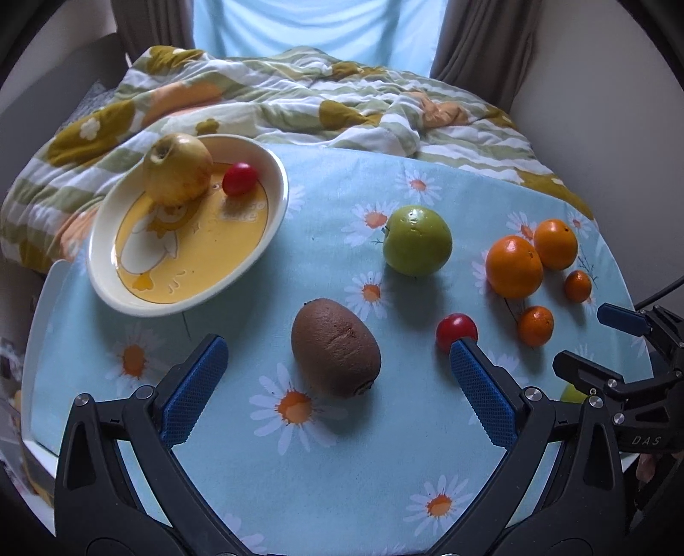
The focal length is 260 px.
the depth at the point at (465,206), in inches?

10.4 inches from the camera.

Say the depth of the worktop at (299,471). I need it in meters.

Close to 0.129 meters.

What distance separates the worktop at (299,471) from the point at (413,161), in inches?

Roughly 12.8 inches in a straight line.

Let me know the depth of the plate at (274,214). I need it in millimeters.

Approximately 197 millimeters.

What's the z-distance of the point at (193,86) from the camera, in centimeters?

The point at (193,86) sits about 57.0 centimeters away.

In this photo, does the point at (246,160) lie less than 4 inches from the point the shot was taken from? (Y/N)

N

